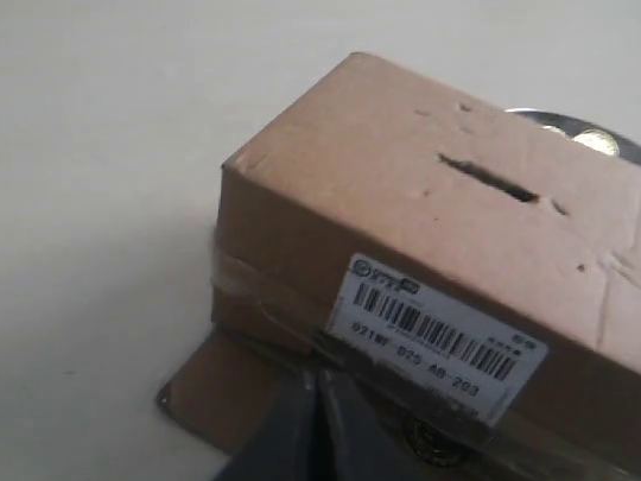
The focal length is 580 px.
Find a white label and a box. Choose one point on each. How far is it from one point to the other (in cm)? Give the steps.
White label: at (456, 350), depth ~ 21.9 cm
Box: at (501, 264), depth ~ 21.5 cm
Gap in the image plane ~ 3.6 cm
Depth gap = 21.9 - 21.5 = 0.4 cm
Total distance = sqrt(gap in the image plane**2 + depth gap**2) = sqrt(3.6**2 + 0.4**2) = 3.6 cm
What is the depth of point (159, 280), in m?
0.312
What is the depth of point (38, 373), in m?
0.263
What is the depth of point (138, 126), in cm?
39.7
